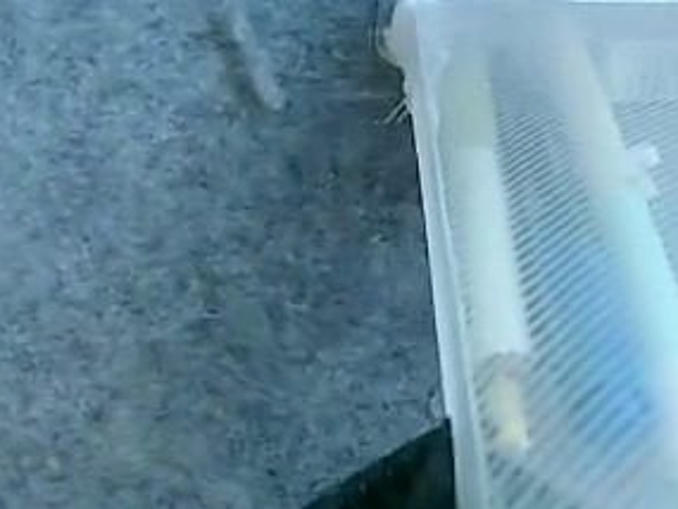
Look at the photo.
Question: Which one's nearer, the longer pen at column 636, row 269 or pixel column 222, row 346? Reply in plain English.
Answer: From the camera's viewpoint, the closer of the longer pen at column 636, row 269 and pixel column 222, row 346 is the longer pen at column 636, row 269.

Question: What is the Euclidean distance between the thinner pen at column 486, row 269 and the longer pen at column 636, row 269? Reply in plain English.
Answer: A string stretched from the thinner pen at column 486, row 269 to the longer pen at column 636, row 269 would measure 0.024 meters.

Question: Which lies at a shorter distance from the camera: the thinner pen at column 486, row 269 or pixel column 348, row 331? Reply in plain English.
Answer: Between the thinner pen at column 486, row 269 and pixel column 348, row 331, the lens is nearest to the thinner pen at column 486, row 269.

